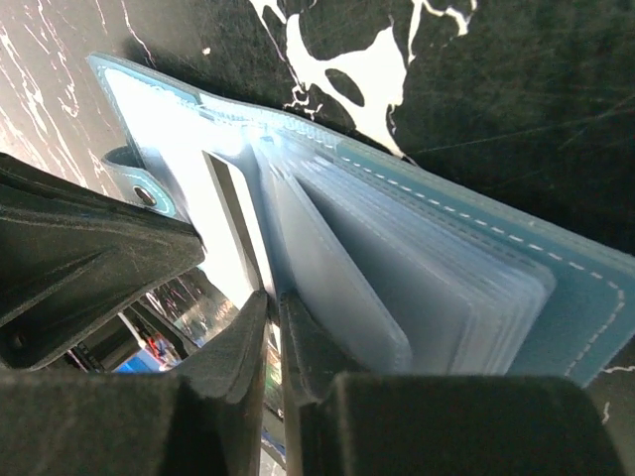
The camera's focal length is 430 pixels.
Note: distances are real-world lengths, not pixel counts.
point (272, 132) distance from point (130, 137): 3 inches
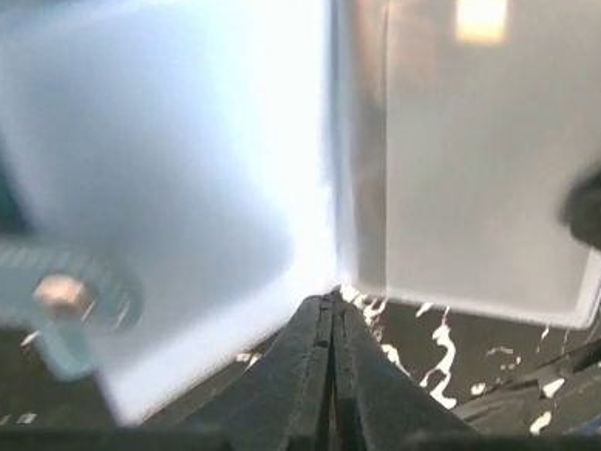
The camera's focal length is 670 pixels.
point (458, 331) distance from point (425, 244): 3 inches
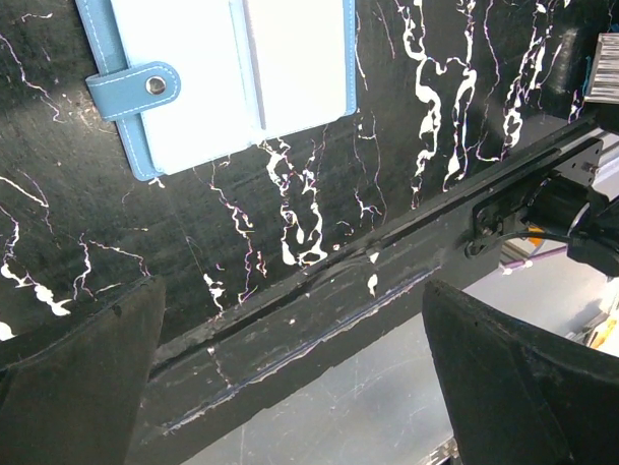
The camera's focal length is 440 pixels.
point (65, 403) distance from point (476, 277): 20 inches
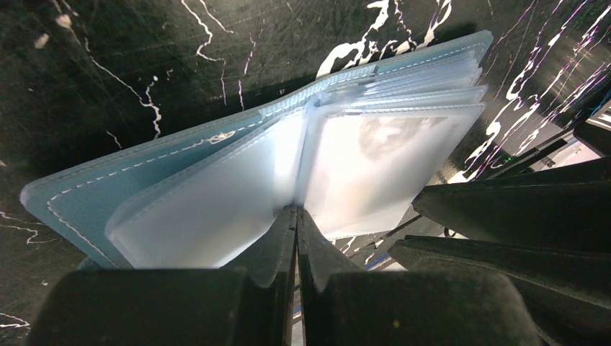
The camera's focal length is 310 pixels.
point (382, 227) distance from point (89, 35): 6 inches
